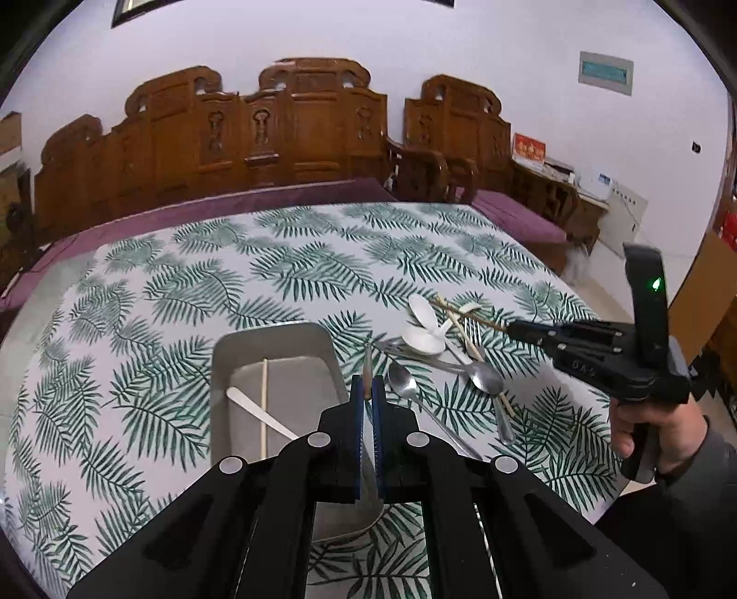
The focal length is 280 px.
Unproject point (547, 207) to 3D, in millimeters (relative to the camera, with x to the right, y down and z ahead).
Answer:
(956, -565, 1216)

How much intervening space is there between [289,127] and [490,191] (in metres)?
1.142

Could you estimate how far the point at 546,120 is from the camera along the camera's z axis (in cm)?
130.8

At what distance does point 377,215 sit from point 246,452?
0.592 metres

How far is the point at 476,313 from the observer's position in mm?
417

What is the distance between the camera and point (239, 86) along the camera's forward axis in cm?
89.3

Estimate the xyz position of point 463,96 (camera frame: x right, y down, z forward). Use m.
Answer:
(0.526, -1.197, 1.155)

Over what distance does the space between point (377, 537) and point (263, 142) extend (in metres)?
1.385

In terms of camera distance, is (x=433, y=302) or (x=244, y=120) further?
(x=244, y=120)

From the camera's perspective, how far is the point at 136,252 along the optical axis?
48.3cm

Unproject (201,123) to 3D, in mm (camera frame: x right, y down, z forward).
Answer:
(-761, -869, 909)

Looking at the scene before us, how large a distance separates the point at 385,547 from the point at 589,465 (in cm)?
25.4

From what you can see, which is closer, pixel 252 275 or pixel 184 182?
pixel 252 275

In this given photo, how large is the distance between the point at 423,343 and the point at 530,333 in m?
0.143

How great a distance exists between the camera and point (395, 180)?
3.676 feet

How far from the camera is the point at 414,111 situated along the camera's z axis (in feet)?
3.841

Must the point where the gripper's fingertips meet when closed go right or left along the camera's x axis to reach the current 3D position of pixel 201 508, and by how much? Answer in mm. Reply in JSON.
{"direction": "left", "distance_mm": 41}

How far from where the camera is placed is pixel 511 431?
0.873 ft

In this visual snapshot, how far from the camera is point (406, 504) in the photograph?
0.208 m

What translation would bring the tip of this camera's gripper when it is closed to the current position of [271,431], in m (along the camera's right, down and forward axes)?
(-0.094, 0.080, 0.118)

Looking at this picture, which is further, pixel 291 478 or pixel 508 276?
pixel 508 276

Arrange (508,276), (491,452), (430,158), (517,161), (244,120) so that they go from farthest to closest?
1. (517,161)
2. (244,120)
3. (430,158)
4. (508,276)
5. (491,452)

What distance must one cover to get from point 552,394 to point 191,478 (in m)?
0.428

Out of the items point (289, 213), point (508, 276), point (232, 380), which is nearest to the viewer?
point (232, 380)

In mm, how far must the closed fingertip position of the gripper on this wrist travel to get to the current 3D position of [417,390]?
189

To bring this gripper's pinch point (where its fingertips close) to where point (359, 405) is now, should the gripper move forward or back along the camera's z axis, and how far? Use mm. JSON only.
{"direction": "back", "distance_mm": 29}

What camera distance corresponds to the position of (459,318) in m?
0.395
